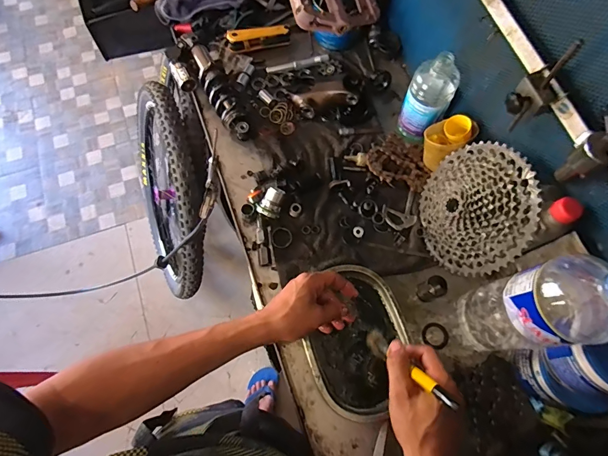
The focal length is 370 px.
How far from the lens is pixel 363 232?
63.0 cm

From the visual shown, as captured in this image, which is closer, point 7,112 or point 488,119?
point 488,119

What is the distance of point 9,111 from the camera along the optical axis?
1687mm

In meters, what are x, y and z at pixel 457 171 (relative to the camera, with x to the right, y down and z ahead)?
(0.239, -0.089, 0.573)

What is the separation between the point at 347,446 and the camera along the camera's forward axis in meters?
0.523

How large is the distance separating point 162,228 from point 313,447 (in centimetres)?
114.2

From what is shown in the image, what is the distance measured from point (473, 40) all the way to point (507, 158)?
18.4 centimetres

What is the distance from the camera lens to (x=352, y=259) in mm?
612

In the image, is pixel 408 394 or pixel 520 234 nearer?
pixel 408 394

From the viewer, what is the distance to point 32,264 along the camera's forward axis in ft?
4.780

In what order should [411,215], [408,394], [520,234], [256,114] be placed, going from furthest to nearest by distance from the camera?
[256,114], [411,215], [520,234], [408,394]

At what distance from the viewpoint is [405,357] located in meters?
0.431

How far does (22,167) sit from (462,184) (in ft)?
5.940

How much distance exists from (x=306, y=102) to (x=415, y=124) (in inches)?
7.98

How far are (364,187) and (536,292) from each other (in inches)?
13.50

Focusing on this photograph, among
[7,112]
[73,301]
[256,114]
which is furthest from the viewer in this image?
[7,112]

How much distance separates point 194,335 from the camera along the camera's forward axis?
1.432 ft

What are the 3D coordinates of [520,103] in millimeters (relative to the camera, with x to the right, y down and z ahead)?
(255, -146, 433)

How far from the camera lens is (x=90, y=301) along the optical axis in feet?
4.614

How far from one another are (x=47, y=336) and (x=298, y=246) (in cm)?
126.5

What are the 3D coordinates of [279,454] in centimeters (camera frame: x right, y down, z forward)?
(-2.7, 24.7, 40.1)

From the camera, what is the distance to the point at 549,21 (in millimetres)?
435

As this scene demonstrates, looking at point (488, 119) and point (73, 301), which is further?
point (73, 301)
